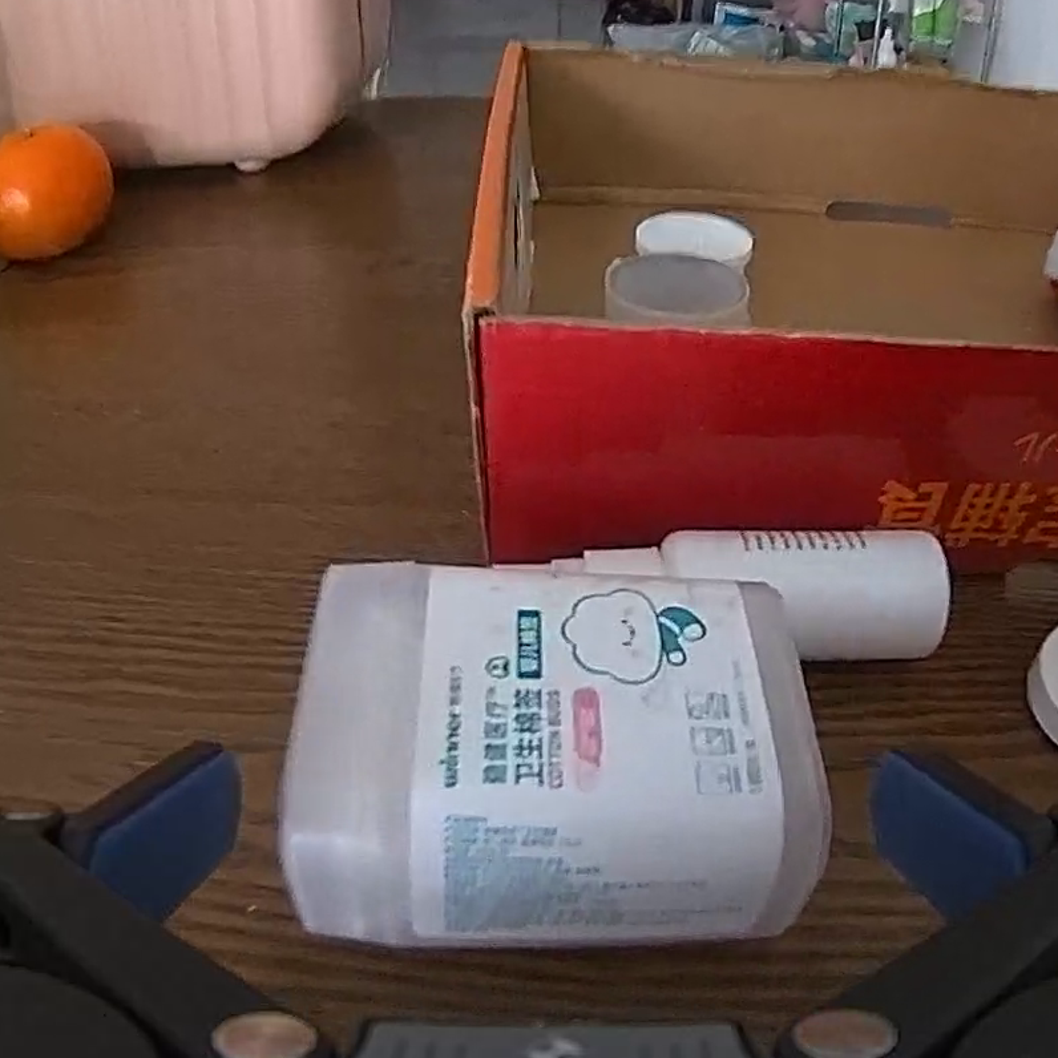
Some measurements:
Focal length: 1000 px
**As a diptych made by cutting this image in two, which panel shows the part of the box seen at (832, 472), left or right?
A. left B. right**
B

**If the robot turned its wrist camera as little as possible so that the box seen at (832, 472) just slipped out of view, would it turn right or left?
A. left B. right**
A

